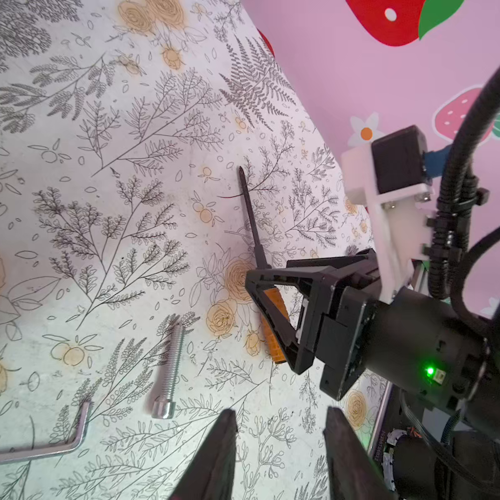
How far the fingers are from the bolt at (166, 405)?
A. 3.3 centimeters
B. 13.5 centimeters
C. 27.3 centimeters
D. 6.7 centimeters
B. 13.5 centimeters
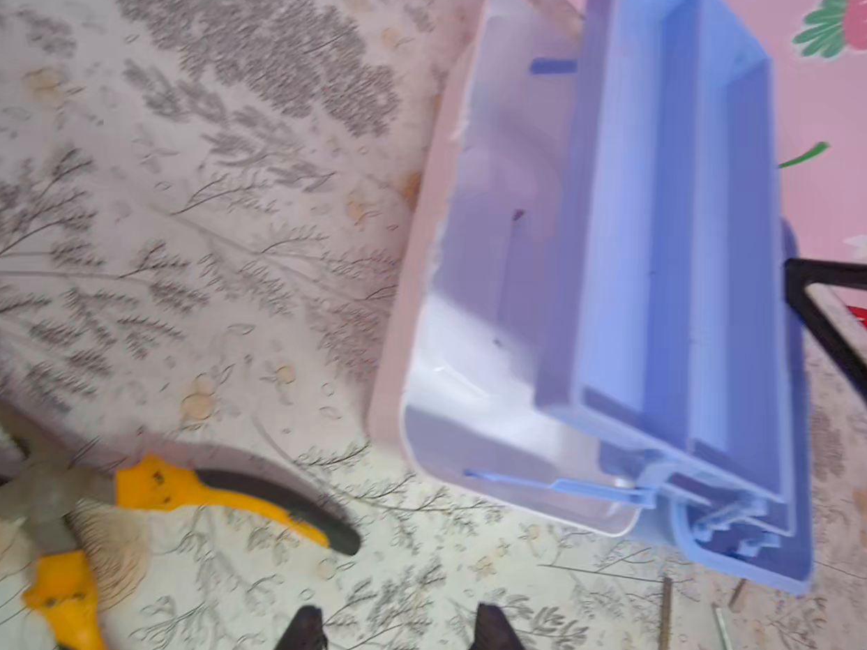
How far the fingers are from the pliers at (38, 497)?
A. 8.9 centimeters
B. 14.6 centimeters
B. 14.6 centimeters
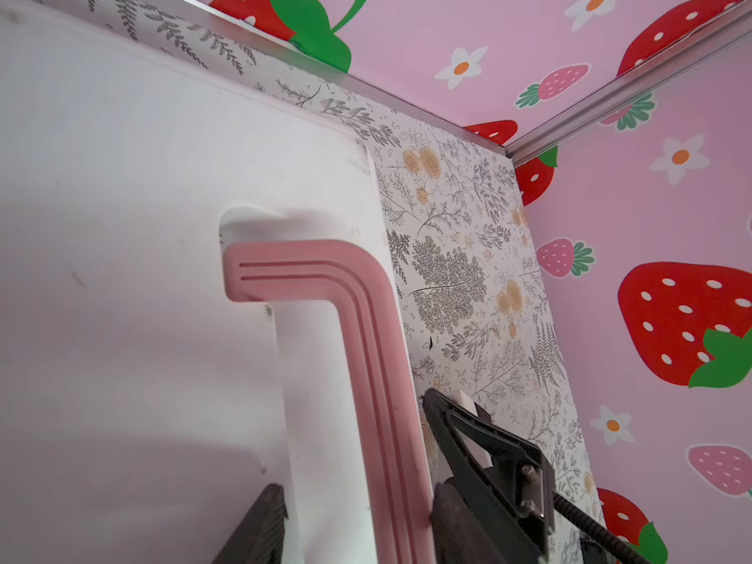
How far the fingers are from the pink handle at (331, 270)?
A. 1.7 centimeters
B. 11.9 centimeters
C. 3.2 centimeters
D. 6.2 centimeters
D. 6.2 centimeters
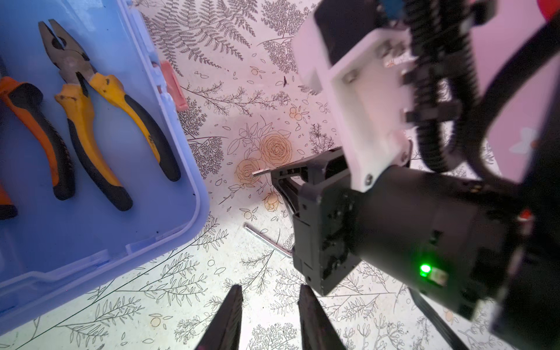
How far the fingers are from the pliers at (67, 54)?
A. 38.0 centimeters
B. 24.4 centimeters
B. 24.4 centimeters
